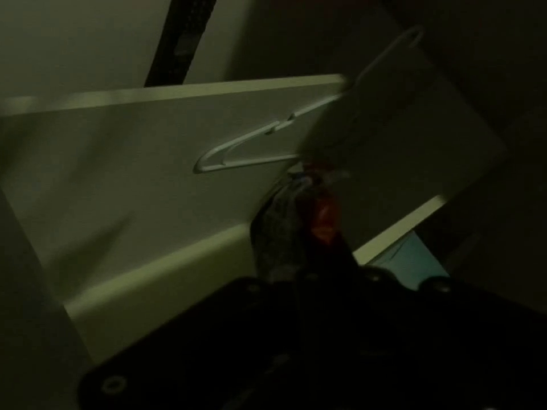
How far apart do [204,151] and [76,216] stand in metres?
0.138

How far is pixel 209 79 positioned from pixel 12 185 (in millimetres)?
430

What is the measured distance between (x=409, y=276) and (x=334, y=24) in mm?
536

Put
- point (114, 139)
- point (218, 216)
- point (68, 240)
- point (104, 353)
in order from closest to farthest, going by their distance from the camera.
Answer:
point (114, 139) < point (68, 240) < point (104, 353) < point (218, 216)

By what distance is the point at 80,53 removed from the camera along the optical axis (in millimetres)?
455

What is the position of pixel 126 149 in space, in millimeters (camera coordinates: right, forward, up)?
(-118, 330, 45)

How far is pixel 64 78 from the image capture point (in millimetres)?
471

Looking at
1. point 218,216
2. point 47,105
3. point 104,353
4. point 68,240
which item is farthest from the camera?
point 218,216

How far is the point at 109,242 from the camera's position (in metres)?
0.480

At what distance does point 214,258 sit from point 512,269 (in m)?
0.515

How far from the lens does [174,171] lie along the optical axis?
1.382ft

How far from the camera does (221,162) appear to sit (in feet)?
1.554

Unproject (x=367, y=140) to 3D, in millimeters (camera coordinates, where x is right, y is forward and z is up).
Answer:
(183, 833, 126)

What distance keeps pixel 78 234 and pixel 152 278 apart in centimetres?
25.9

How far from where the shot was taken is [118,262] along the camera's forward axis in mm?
561

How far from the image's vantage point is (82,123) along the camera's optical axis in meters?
0.269

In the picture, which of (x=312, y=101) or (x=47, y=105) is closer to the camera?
(x=47, y=105)

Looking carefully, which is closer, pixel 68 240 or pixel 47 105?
pixel 47 105

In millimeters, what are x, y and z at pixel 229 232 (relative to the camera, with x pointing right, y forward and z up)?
(-85, 796, -52)

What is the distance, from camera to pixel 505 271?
75.8 centimetres

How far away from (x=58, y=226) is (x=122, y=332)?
0.261 m

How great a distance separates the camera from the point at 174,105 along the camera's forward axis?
0.317 meters

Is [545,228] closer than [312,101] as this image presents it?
No
